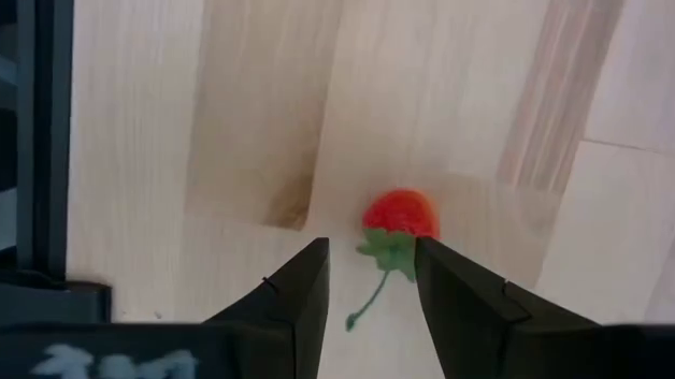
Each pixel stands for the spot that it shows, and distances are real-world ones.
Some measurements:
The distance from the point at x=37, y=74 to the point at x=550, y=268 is 20 cm.
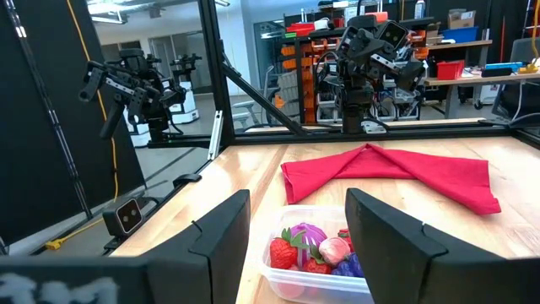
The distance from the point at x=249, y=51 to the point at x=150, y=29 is 180 cm.
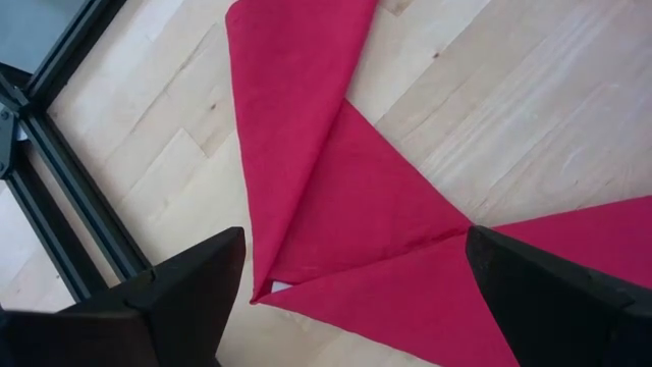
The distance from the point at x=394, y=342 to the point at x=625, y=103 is 22 cm.
